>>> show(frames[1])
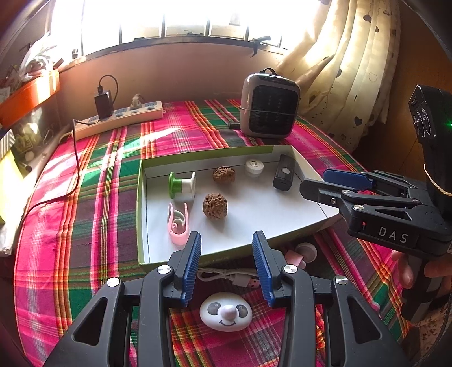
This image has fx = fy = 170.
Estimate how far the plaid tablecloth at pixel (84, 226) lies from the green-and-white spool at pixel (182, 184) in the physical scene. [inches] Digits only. 6
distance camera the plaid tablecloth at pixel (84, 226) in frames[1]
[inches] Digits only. 7
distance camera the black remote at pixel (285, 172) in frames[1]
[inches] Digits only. 10
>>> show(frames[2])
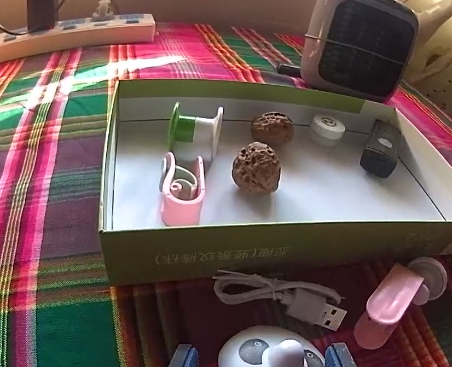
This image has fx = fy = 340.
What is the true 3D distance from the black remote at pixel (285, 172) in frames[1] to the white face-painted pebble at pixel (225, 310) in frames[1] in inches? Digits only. 8
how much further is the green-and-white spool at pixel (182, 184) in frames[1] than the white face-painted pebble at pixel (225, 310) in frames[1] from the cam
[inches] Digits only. 3
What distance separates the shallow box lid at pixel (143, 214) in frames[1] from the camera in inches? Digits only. 7
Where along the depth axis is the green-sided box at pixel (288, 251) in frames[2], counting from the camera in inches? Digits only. 6
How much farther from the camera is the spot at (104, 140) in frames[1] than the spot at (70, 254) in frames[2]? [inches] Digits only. 6
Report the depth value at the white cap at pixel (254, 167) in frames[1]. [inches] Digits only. 10
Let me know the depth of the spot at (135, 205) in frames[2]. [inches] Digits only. 7
